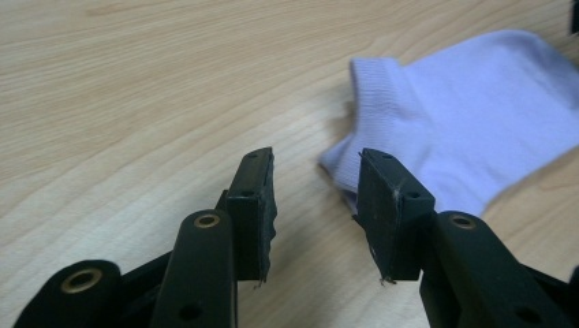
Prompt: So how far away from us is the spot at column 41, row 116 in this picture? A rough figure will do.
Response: 5 inches.

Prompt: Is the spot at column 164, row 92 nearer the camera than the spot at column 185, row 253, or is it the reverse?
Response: The spot at column 185, row 253.

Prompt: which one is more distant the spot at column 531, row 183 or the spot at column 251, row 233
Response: The spot at column 531, row 183.

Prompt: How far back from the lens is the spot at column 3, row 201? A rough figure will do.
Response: 5 inches.

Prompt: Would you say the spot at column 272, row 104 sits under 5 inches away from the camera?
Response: No.

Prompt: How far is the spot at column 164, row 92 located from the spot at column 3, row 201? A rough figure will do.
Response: 3 inches.

